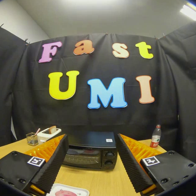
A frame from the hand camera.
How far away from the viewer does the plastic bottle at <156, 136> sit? Roughly 522 mm.
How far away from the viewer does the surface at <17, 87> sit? Roughly 888 mm.
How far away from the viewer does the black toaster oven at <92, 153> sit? Roughly 369 mm.
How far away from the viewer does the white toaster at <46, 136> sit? Roughly 509 mm.
